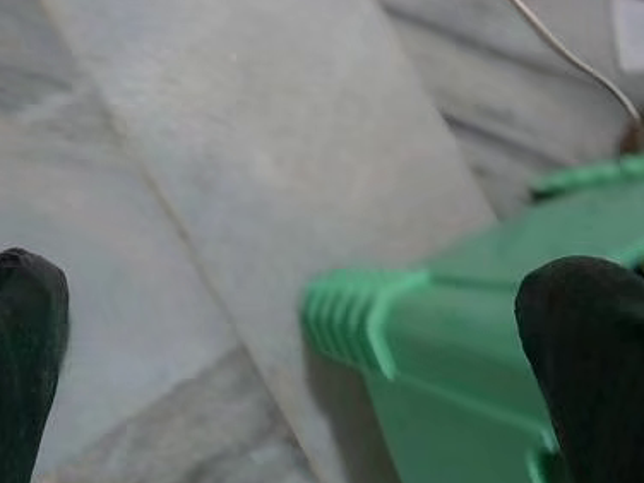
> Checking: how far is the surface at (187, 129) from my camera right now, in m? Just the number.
0.64
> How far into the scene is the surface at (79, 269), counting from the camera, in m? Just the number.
0.61
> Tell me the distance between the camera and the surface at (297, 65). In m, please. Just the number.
0.68
